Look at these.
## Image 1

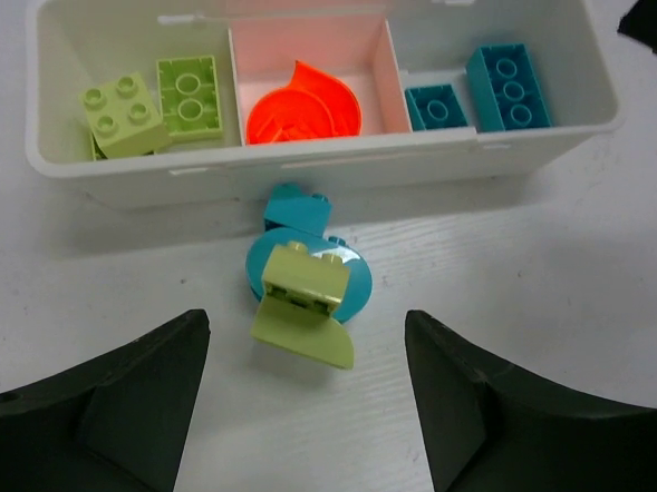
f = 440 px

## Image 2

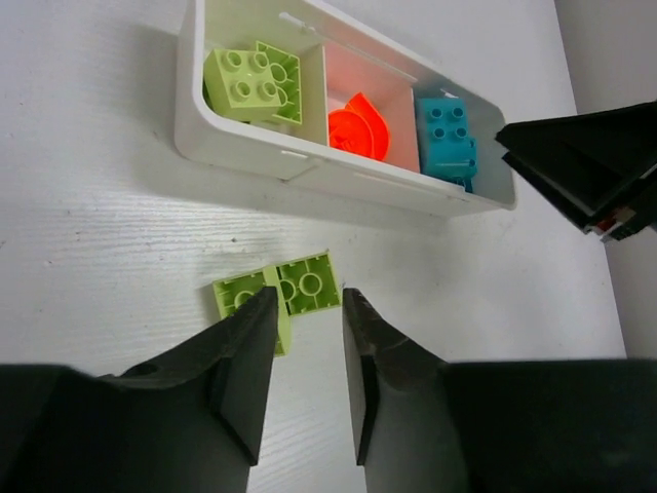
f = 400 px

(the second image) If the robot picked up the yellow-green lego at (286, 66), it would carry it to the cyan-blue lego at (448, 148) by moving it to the right in the frame.
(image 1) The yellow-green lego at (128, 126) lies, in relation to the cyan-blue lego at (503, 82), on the left side of it in the image.
